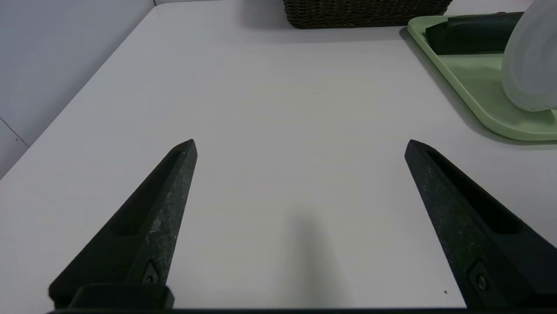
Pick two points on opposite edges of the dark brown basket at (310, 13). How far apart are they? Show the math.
Real size ≈ 23.0 cm
Edge pixels: (286, 14), (441, 14)
Size in pixels = 441 − 286 = 155 px
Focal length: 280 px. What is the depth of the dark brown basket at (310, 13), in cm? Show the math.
Depth = focal length × real size ÷ size in pixels = 280 × 23.0 ÷ 155 = 41.5 cm
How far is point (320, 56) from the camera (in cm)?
37.0
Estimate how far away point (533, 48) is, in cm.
26.1
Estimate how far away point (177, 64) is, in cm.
37.3
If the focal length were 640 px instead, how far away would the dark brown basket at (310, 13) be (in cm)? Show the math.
Depth = focal length × real size ÷ size in pixels = 640 × 23.0 ÷ 155 = 95.0 cm
